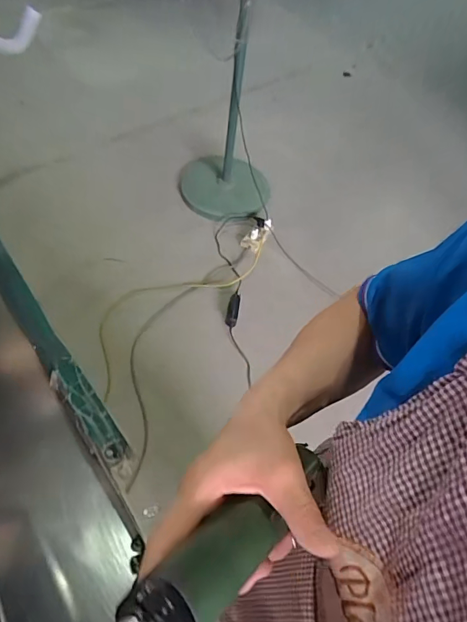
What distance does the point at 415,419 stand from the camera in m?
0.26

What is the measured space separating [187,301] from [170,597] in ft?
4.71

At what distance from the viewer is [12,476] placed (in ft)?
2.84

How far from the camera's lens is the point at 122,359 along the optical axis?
5.093 feet

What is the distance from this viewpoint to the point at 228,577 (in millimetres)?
226

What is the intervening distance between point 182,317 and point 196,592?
4.549 feet

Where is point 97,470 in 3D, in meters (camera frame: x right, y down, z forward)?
(-0.185, 0.216, 0.574)

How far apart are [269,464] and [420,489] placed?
0.09 m

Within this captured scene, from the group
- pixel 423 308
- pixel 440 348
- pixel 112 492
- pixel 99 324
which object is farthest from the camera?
pixel 99 324

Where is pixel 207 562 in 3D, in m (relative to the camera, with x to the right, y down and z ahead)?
(-0.013, 0.131, 0.222)

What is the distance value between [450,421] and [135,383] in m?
1.36

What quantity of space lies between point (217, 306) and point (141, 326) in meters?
0.29

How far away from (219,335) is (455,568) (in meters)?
1.40

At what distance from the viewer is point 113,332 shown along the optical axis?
153.6 centimetres

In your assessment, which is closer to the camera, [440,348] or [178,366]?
[440,348]

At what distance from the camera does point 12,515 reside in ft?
1.93

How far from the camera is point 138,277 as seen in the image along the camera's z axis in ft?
5.98

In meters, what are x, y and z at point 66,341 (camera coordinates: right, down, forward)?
(-0.588, 0.107, 1.486)

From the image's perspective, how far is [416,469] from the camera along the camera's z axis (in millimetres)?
247

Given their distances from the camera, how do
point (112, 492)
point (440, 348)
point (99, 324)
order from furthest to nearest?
point (99, 324) > point (112, 492) > point (440, 348)

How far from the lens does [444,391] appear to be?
0.25 meters

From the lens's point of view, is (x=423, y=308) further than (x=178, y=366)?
No

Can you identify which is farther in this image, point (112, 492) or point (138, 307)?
point (138, 307)
